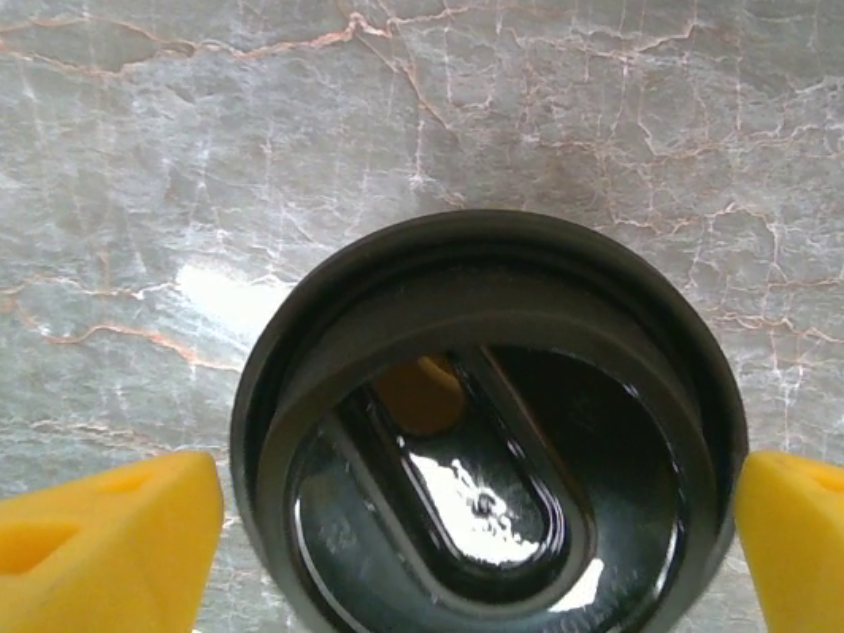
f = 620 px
How far left or right of the fingertips is the black lid at 489,435?
Answer:
2 mm right to line up with the black lid at 489,435.
After going 24 mm forward, am I still short of the black lid at 489,435? Write 1 for yes and 0 for no.
Answer:
0
